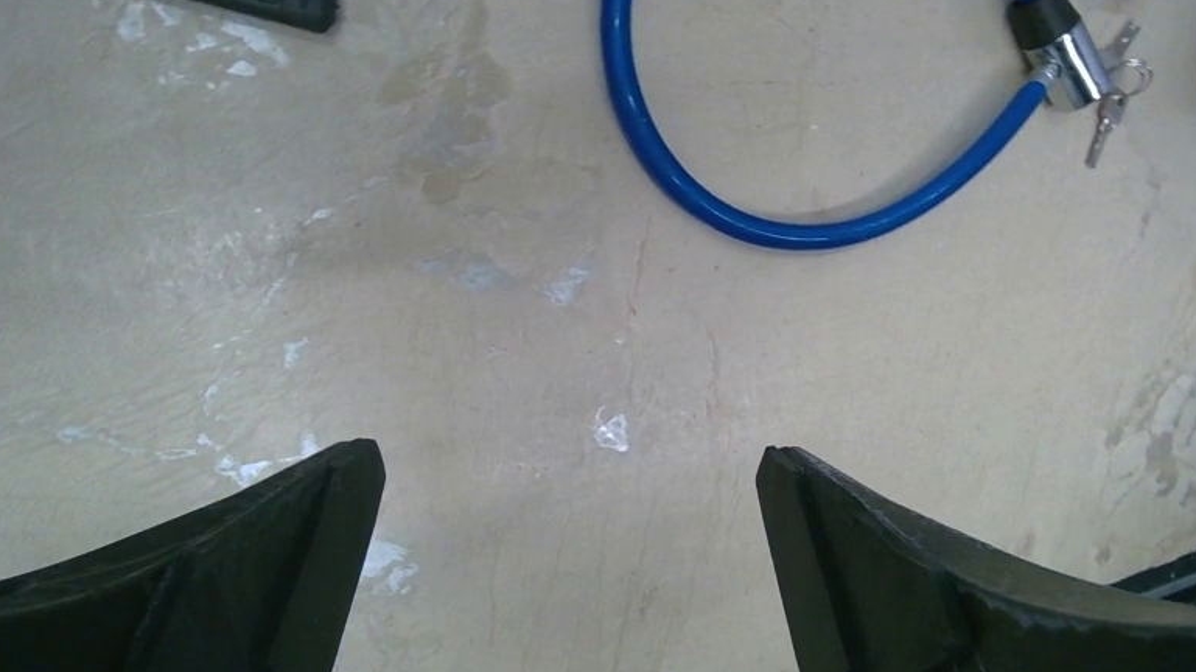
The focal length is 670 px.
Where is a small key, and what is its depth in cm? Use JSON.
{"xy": [1114, 103], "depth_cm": 35.6}
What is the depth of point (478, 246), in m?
0.262
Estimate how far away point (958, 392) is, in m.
0.359
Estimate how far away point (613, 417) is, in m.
0.295
